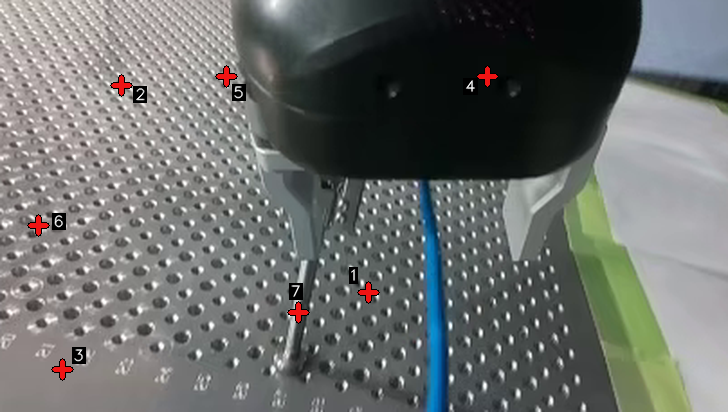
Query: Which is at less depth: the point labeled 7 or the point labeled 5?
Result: The point labeled 7
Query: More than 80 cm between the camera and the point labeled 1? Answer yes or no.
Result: No
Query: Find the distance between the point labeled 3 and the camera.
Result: 27.1 cm
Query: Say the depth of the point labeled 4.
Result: 7.9 cm
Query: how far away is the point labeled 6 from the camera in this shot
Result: 34.3 cm
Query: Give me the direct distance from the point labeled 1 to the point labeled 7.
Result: 8.8 cm
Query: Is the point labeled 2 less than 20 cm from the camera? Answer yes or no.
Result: No
